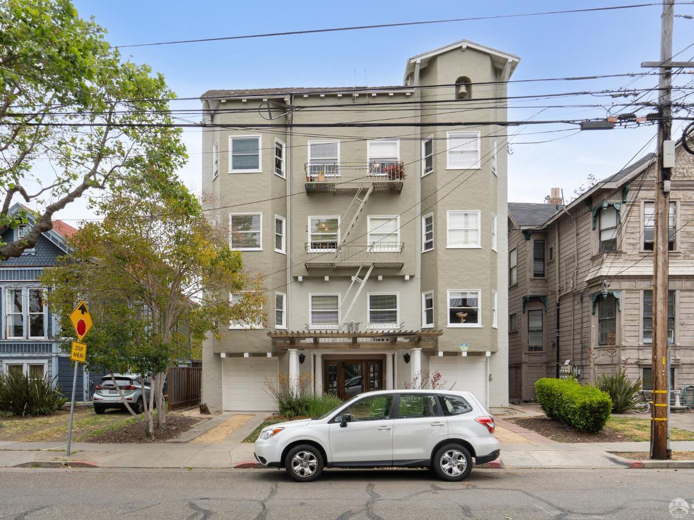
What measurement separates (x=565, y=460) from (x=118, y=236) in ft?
38.0

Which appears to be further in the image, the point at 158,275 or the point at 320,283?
the point at 320,283

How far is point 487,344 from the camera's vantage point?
73.6 ft

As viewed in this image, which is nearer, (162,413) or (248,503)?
(248,503)

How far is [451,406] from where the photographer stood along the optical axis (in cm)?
1135

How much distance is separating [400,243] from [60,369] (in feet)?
48.2

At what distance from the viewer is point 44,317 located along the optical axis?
2541 cm

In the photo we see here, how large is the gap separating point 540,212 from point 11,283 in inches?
998

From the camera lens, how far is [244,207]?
76.0 ft

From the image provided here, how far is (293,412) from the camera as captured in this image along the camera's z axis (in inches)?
749

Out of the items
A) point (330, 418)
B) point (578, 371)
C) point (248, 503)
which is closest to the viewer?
point (248, 503)

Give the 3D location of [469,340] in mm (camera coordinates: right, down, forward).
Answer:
(4440, 2902, 22455)

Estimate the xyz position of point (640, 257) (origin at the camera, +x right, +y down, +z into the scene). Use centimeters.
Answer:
(1109, -8, 2331)

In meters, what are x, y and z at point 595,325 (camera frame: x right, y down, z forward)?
(9.90, 2.59, 24.59)

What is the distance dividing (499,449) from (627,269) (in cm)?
1485

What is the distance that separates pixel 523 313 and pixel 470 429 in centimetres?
2115

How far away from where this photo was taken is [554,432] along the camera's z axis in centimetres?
1694

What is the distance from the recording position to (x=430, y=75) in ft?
77.6

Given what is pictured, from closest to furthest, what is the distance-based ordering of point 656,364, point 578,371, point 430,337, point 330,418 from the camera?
point 330,418 < point 656,364 < point 430,337 < point 578,371

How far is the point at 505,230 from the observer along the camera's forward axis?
24105mm

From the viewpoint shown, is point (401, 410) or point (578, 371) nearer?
point (401, 410)

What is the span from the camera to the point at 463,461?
1100 centimetres

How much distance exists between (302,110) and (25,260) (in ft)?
41.7
